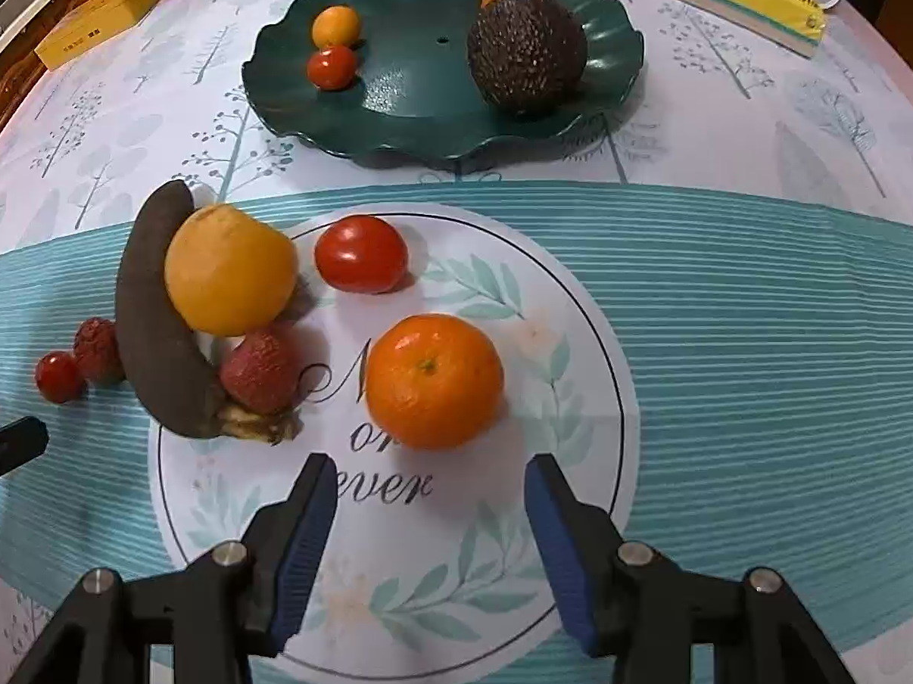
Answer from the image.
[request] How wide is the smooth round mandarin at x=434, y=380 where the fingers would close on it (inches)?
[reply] Around 1.8in across.
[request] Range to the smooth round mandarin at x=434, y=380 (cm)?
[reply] It's roughly 13.9cm from the lens.
